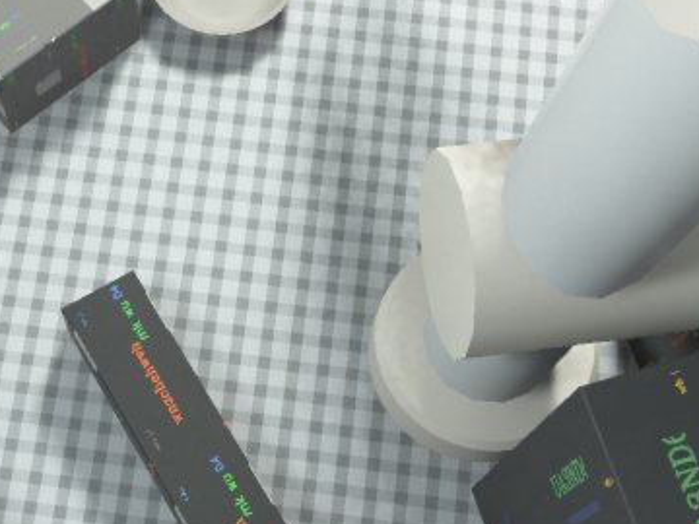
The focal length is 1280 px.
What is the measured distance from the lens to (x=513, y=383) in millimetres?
633

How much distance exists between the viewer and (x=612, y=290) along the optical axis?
51.0 cm

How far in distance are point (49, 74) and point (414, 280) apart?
0.767 feet

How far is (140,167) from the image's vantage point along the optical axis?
28.74 inches

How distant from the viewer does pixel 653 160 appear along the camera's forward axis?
40.1 cm

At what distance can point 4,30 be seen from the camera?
2.243 feet

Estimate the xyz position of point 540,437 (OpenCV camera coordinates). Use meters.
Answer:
(0.081, 0.075, 0.555)

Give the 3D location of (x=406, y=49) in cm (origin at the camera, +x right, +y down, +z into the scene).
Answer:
(3.3, -12.6, 77.6)

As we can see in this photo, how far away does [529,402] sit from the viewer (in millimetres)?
668

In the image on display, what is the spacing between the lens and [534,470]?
57.4 centimetres

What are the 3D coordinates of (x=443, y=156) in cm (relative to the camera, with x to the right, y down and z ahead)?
(3.7, -4.3, 53.0)

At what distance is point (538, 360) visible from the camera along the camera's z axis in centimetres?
59.7

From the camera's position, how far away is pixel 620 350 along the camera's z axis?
28.42 inches
